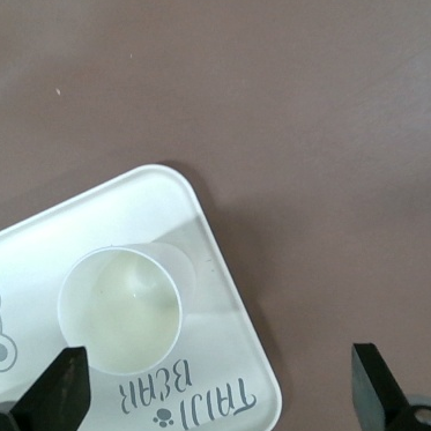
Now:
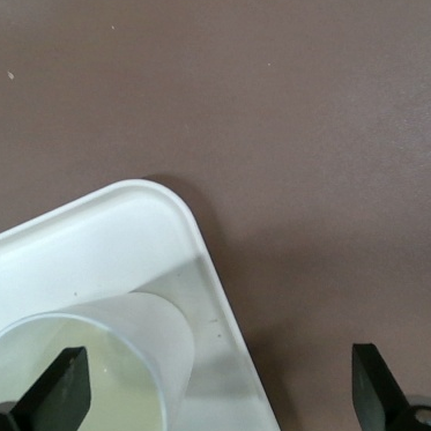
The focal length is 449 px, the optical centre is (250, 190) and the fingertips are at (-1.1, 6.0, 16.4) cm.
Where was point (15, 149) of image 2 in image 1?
[63, 145]
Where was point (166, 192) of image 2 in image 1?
[174, 172]
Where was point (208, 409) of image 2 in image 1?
[206, 321]
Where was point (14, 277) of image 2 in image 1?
[67, 236]
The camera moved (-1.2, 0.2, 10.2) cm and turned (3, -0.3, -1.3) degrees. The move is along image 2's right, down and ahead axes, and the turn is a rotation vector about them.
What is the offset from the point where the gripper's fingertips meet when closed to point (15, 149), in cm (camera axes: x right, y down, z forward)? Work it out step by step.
Same point in image 1: (63, 145)
Lens distortion: small
With the camera's turn undone = (63, 145) rotated by (-3, 0.3, 1.3) degrees = (67, 165)
Disparity in x = 67 - 15 = 52 px
Pixels from centre = 67 - 250 = -183 px
Depth = (focal length × move right - pixels from centre × move ahead) / disparity = (449 × (-1.2) - (-183) × 10.2) / 52 = (-538.8 - (-1866.6)) / 52 = 1327.8 / 52 = 25.5 cm
Right of the camera = (x - centre x) × depth / focal length = (15 - 250) × 25.5 / 449 = -13.3 cm
Down from the camera = (y - centre y) × depth / focal length = (149 - 190) × 25.5 / 449 = -2.3 cm
From the fingertips = (right, down, depth) - fingertips = (-13.3, -2.3, 25.5) - (-1.1, 6.0, 16.4) = (-12.2, -8.3, 9.1) cm
Between the fingers? no
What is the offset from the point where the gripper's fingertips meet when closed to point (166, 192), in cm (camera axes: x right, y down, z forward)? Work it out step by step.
Same point in image 1: (174, 172)
Lens distortion: small, but the parallax is too slight for a reliable depth
Depth by eye ≈ 22.8 cm
Right of the camera = (x - centre x) × depth / focal length = (166 - 250) × 22.8 / 449 = -4.3 cm
Down from the camera = (y - centre y) × depth / focal length = (192 - 190) × 22.8 / 449 = 0.1 cm
From the fingertips = (right, down, depth) - fingertips = (-4.3, 0.1, 22.8) - (-1.1, 6.0, 16.4) = (-3.2, -5.9, 6.4) cm
Between the fingers? no
